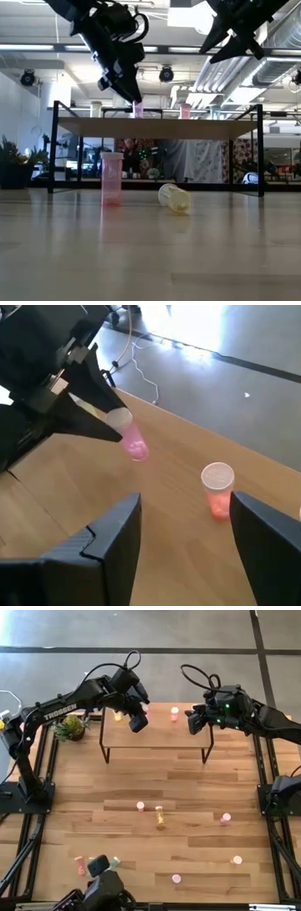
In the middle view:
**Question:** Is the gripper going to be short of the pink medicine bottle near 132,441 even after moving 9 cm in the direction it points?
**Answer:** Yes.

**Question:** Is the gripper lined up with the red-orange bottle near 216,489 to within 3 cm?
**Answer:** No.

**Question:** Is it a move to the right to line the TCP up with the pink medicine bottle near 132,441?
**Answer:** No.

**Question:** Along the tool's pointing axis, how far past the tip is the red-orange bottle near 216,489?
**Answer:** 9.3 cm.

